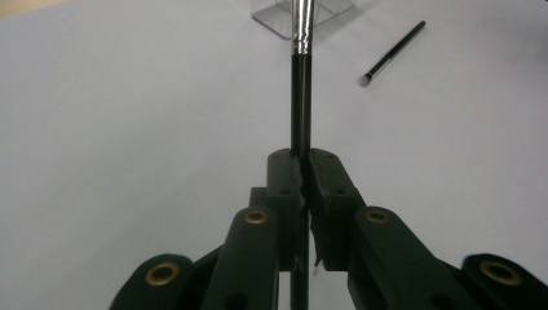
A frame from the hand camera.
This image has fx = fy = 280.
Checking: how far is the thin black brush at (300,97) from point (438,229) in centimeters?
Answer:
15.2 centimeters
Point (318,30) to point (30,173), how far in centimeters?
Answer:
28.0 centimeters
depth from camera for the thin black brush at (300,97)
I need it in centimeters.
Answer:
9.7 centimeters
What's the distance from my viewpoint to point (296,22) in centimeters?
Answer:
9.6 centimeters
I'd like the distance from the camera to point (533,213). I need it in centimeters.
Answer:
20.2 centimeters
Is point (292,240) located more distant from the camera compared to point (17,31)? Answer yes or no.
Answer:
no
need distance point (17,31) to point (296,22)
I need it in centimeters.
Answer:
28.7 centimeters
